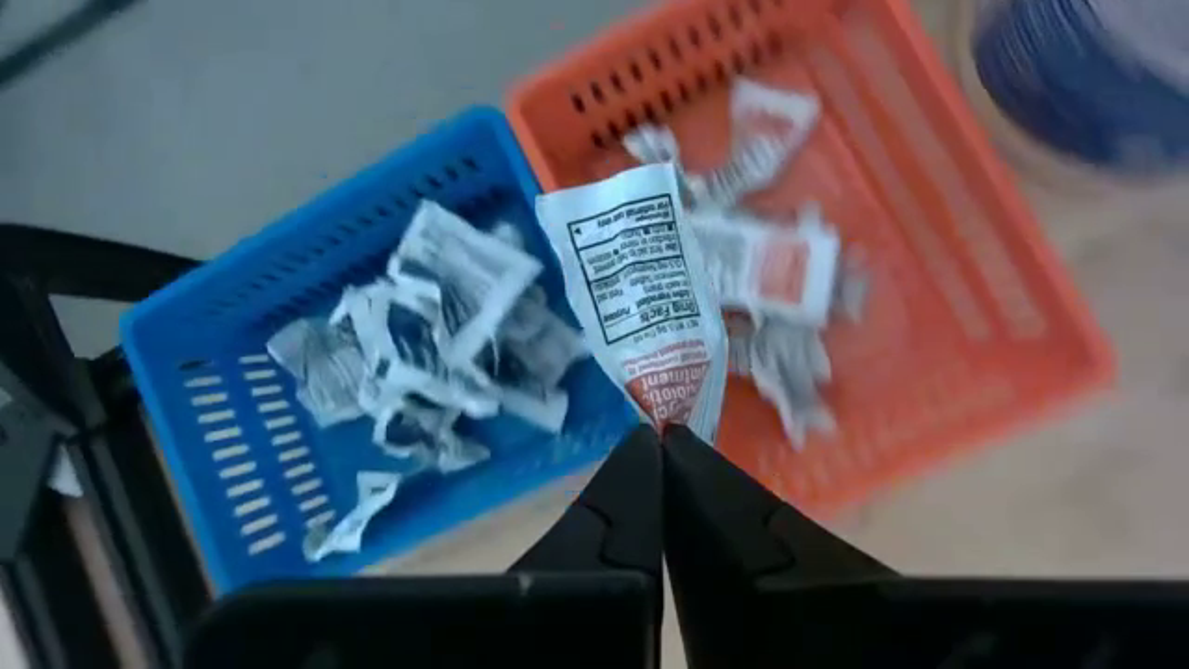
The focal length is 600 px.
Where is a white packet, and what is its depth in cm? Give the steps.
Location: (614, 222)
Edges: (586, 332), (712, 292)
Size in pixels = sqrt((712 - 586)^2 + (332 - 292)^2) = 132 px
True size ≈ 2.5 cm
Depth = focal length * true size / size in pixels = 600 * 2.5 / 132 = 11.4 cm
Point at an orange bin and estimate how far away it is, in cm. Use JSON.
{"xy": [976, 350], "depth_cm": 19.2}
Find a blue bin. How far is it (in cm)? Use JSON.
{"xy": [262, 467], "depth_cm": 21.9}
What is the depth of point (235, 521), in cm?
20.1
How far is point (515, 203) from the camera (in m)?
0.230
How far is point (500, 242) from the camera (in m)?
0.211
